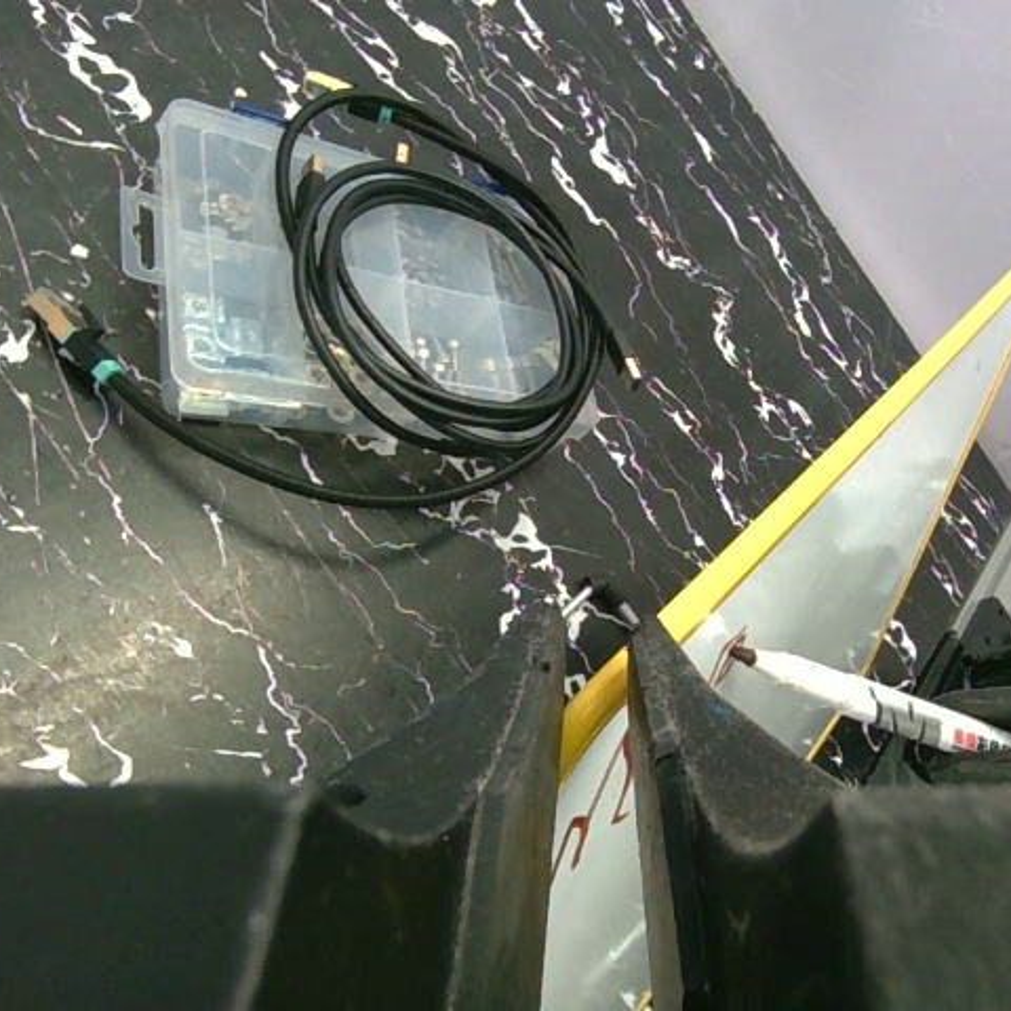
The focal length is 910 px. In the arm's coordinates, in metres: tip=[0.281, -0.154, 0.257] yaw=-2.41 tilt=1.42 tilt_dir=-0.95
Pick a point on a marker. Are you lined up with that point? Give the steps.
Marker: pixel (849, 694)
Going straight down, the gripper lands at: (176, 827)
Error right in the image ≈ 0.089 m
Error up in the image ≈ 0.010 m
Image right, in the arm's axes = (cos(yaw), sin(yaw)) = (cos(-2.41), sin(-2.41)) = (-0.744, -0.668)
Image up, in the arm's axes = (-sin(yaw), cos(yaw)) = (0.668, -0.744)
Move = error right * image right + error up * image up = 0.089 * (-0.744, -0.668) + 0.010 * (0.668, -0.744) = (-0.060, -0.067) m
New position = tip + move = (0.281, -0.154) + (-0.060, -0.067) = (0.221, -0.221) m
Length of the move = sqrt((-0.060)^2 + (-0.067)^2) = 0.090 m
Lined up (within 0.02 m)? 0.090 >= 0.02, so no
